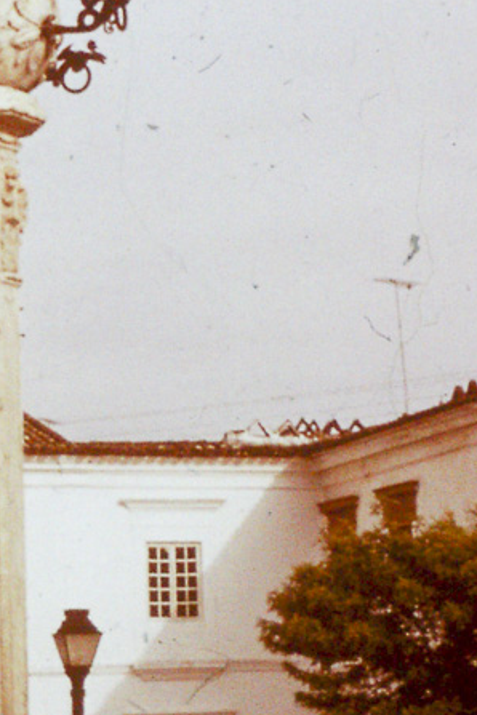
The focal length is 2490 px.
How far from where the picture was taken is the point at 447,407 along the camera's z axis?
2937 cm

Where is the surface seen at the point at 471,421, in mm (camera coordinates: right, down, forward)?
(2723, 747, 29281)

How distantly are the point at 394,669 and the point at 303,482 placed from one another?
19384 millimetres

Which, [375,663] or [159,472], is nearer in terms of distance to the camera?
[375,663]

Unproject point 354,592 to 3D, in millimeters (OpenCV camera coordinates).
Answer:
(754, 1531, 16280)

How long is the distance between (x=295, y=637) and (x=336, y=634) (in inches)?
13.8

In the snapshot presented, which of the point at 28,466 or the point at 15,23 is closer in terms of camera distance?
the point at 15,23

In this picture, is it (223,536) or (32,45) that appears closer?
(32,45)

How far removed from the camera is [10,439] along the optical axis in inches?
341

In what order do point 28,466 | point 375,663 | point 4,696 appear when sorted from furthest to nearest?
point 28,466 > point 375,663 > point 4,696

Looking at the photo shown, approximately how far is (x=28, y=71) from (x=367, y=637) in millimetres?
7607

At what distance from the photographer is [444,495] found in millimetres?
30406

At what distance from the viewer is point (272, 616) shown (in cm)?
3347

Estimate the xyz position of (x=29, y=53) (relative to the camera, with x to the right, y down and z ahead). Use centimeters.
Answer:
(-75, -109, 887)

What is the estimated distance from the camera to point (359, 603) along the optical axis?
1613 cm

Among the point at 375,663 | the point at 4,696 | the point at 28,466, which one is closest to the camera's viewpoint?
the point at 4,696

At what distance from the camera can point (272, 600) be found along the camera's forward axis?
17028 mm

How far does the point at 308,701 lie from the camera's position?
16758mm

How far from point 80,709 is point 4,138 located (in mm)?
9550

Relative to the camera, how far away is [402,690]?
15.9 m

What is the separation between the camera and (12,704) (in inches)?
335

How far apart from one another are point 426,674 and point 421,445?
50.9 ft

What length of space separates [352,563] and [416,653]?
813 millimetres
